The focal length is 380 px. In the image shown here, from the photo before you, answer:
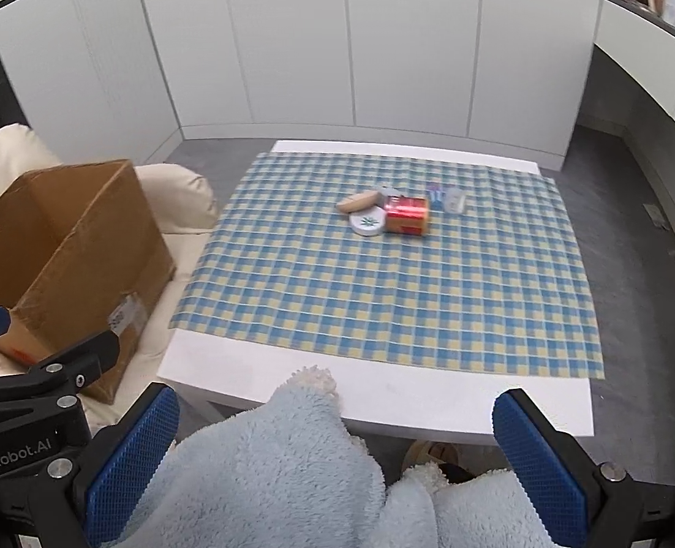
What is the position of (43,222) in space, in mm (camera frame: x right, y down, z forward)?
(-567, -103, 566)

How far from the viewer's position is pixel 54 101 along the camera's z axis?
0.932 m

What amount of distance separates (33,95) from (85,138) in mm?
306

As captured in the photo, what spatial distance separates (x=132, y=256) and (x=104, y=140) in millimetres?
1100

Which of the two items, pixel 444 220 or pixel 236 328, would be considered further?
pixel 444 220

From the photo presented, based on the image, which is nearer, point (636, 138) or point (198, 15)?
point (198, 15)

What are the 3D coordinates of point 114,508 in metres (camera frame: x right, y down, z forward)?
(-0.051, 0.054, 0.063)

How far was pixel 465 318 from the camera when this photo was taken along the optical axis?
0.455 metres

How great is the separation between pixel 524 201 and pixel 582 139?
1460mm

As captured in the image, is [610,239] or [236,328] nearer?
[236,328]

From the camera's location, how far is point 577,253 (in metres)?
0.510

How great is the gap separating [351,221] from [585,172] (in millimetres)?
1405

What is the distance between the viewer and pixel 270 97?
1469 mm

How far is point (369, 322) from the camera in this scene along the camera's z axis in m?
0.464

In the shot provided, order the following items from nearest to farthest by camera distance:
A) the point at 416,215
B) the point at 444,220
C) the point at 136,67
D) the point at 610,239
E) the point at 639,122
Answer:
1. the point at 416,215
2. the point at 444,220
3. the point at 610,239
4. the point at 136,67
5. the point at 639,122

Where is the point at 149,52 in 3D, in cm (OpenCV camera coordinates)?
(-83.1, -98.8, 132.1)

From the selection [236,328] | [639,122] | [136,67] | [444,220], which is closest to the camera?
[236,328]

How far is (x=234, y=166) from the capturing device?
152.0cm

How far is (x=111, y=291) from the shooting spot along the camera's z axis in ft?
1.436

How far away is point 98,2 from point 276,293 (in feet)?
4.655

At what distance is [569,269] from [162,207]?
0.694 meters

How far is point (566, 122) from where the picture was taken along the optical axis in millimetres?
1206

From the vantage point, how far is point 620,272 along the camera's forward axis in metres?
1.021
